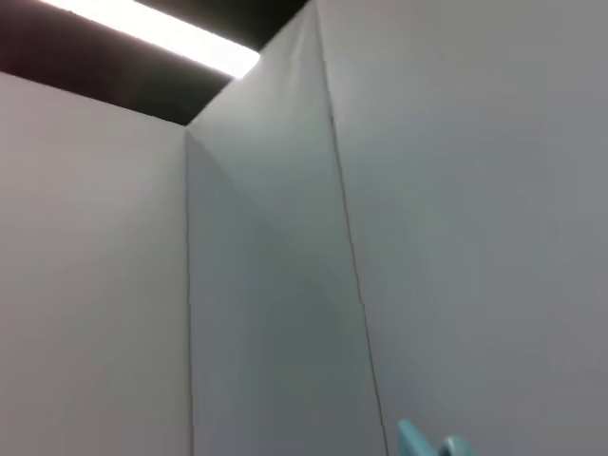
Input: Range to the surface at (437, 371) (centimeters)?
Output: Approximately 58.5cm.
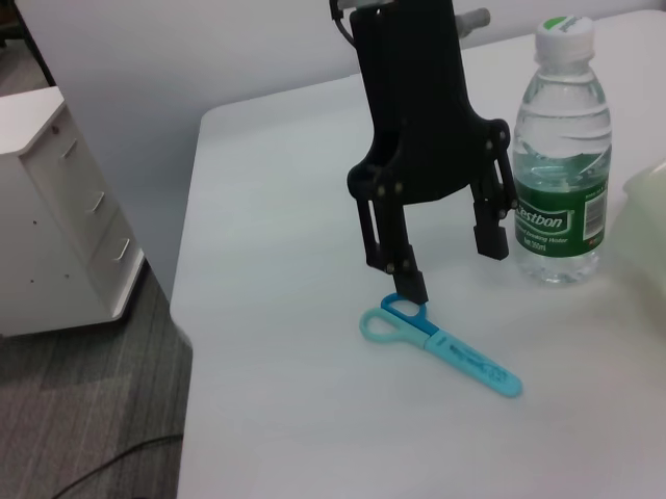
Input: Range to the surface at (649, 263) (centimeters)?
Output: Approximately 38.6cm.
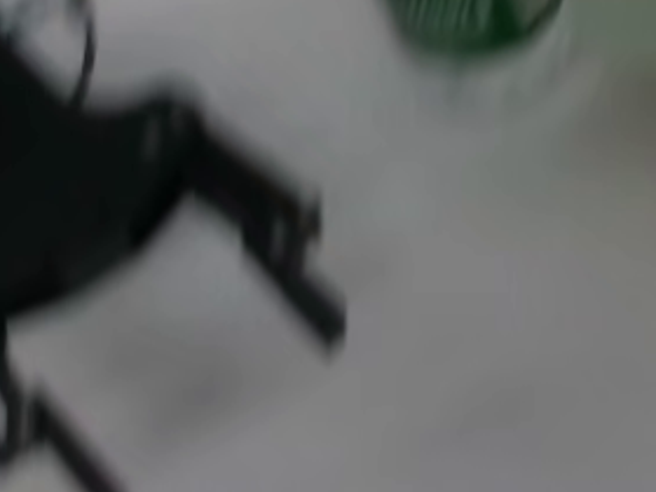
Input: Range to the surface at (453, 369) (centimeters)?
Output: Approximately 41.8cm.
